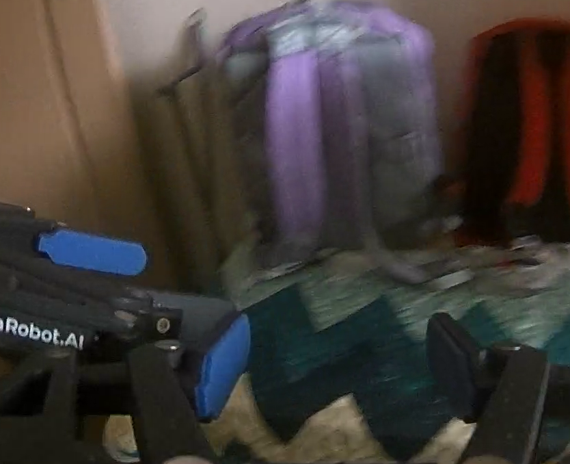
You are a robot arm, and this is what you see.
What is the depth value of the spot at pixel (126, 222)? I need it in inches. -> 45.7 inches
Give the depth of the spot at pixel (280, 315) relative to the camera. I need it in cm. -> 77.4 centimetres
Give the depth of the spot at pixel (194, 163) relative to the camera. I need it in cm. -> 104.3 centimetres
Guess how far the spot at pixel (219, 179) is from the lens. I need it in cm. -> 104.7 centimetres
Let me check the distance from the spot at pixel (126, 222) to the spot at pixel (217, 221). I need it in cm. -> 23.9 centimetres
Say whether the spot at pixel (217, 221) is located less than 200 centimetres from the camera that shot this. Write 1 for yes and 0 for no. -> 1
